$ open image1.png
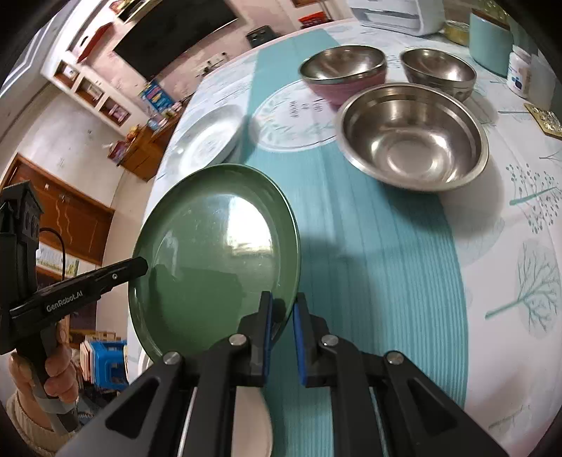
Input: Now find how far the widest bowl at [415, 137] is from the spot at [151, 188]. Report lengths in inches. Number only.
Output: 101
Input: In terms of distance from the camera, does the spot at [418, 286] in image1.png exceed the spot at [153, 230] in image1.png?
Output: no
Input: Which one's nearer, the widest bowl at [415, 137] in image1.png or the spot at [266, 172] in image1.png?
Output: widest bowl at [415, 137] in image1.png
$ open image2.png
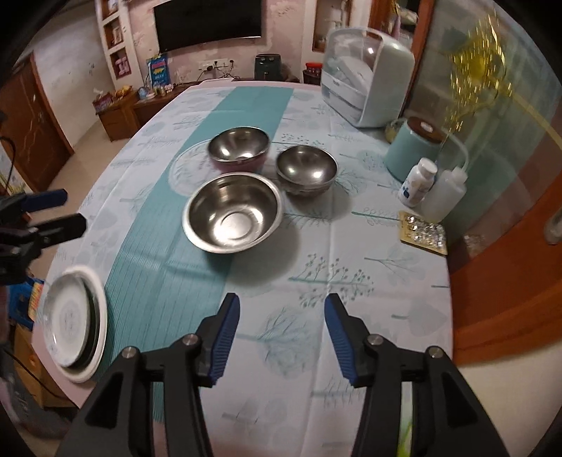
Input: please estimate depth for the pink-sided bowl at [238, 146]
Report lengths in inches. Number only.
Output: 16
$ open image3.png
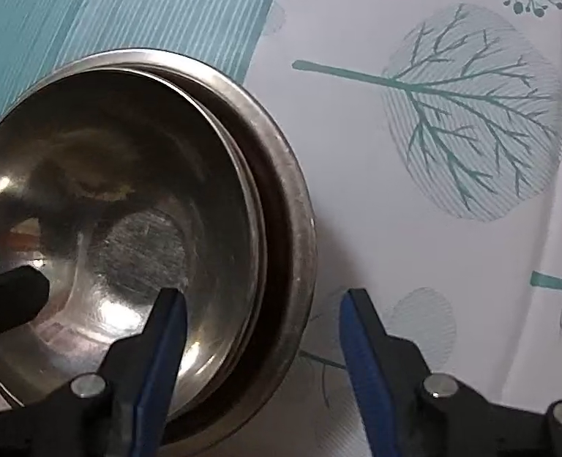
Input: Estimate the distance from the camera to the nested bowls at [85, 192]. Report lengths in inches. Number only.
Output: 6
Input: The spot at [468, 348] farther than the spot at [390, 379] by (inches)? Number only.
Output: 3
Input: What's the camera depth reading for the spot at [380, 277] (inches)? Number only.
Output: 7
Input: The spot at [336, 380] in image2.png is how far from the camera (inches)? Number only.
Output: 9
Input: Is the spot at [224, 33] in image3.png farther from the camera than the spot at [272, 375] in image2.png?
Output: no
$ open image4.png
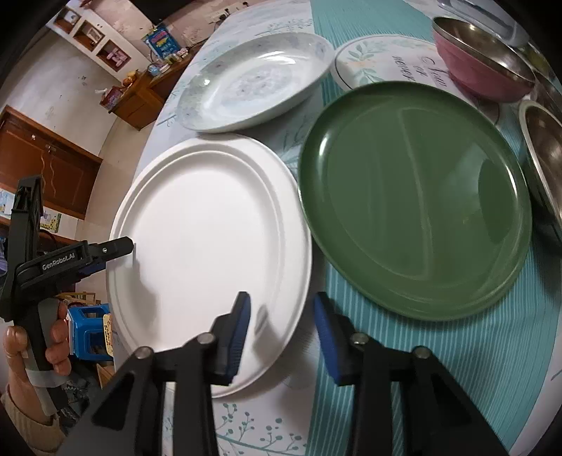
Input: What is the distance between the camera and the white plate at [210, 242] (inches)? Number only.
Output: 6
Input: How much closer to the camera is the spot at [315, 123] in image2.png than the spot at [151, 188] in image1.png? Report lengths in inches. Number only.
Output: 61
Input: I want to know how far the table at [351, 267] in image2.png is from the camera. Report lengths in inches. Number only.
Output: 13
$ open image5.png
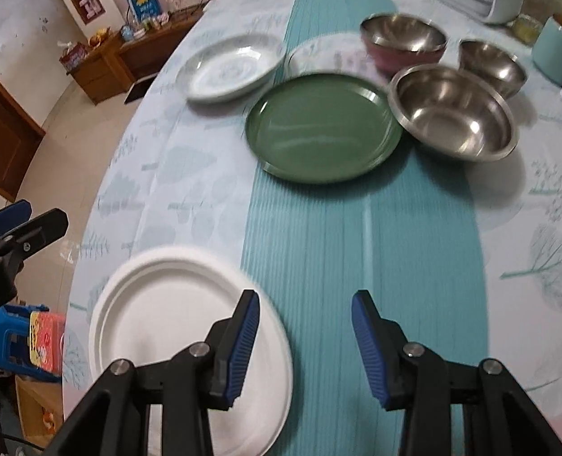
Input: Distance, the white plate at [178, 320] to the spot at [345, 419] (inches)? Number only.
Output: 7
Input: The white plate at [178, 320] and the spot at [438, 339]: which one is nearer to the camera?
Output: spot at [438, 339]
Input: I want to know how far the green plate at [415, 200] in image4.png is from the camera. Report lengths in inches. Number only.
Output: 5
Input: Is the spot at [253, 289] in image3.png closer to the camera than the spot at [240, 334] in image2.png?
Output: yes
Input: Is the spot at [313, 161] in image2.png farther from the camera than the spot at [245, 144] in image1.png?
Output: yes
